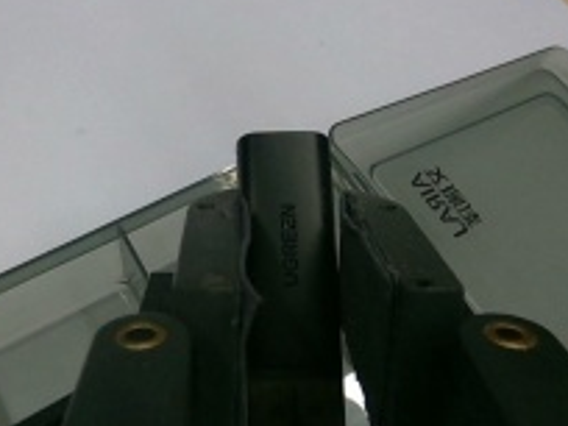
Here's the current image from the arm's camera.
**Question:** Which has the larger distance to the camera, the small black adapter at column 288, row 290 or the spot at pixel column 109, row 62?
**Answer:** spot at pixel column 109, row 62

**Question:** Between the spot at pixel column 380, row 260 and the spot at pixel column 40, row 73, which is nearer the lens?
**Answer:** spot at pixel column 380, row 260

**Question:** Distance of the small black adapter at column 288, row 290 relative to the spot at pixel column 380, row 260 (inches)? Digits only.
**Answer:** 0.6

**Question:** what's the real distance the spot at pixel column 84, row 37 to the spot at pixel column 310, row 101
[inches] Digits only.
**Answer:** 3.8

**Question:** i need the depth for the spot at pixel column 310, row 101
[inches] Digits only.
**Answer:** 9.5

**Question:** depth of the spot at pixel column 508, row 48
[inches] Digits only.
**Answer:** 10.7

